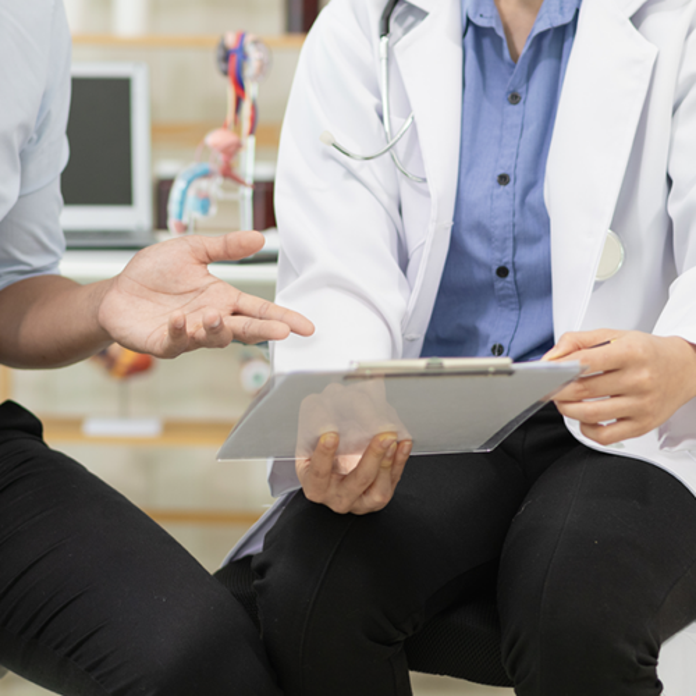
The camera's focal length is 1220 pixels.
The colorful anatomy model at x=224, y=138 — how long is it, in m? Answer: Looks like 0.314 m.
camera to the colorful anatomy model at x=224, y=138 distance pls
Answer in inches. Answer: I'd say 72.1 in.
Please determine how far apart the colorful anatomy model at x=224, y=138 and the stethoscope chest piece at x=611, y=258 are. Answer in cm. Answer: I'd say 82.9 cm.
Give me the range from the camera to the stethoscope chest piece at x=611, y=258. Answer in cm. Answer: I'd estimate 116.5 cm.
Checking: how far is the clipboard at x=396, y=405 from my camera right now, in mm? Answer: Somewhere near 990 mm.
